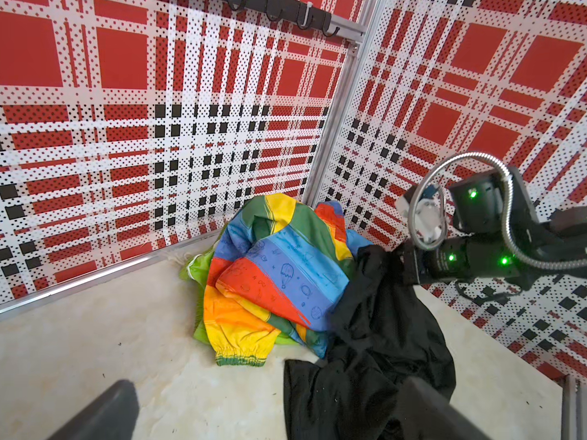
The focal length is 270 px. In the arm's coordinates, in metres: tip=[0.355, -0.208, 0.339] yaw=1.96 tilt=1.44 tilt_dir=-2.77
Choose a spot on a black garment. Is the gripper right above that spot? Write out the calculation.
Black garment: at (388, 346)
Going straight down, the gripper lands: below the picture
Error right in the picture ≈ 0.246 m
Error up in the picture ≈ 0.226 m
Picture right, in the arm's axes = (cos(yaw), sin(yaw)) = (cos(1.96), sin(1.96)) = (-0.379, 0.925)
Picture up, in the arm's axes = (-sin(yaw), cos(yaw)) = (-0.925, -0.379)
Move = error right * picture right + error up * picture up = 0.246 * (-0.379, 0.925) + 0.226 * (-0.925, -0.379) = (-0.302, 0.142) m
New position = tip + move = (0.355, -0.208) + (-0.302, 0.142) = (0.053, -0.066) m
Length of the move = sqrt((-0.302)^2 + 0.142^2) = 0.334 m
Lined up (within 0.02 m)? 0.334 >= 0.02, so no
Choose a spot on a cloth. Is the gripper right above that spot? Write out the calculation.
Cloth: at (282, 264)
Going straight down, the gripper lands: below the picture
Error right in the picture ≈ 0.060 m
Error up in the picture ≈ 0.300 m
Picture right, in the arm's axes = (cos(yaw), sin(yaw)) = (cos(1.96), sin(1.96)) = (-0.379, 0.925)
Picture up, in the arm's axes = (-sin(yaw), cos(yaw)) = (-0.925, -0.379)
Move = error right * picture right + error up * picture up = 0.060 * (-0.379, 0.925) + 0.300 * (-0.925, -0.379) = (-0.300, -0.058) m
New position = tip + move = (0.355, -0.208) + (-0.300, -0.058) = (0.055, -0.266) m
Length of the move = sqrt((-0.300)^2 + (-0.058)^2) = 0.306 m
Lined up (within 0.02 m)? 0.306 >= 0.02, so no
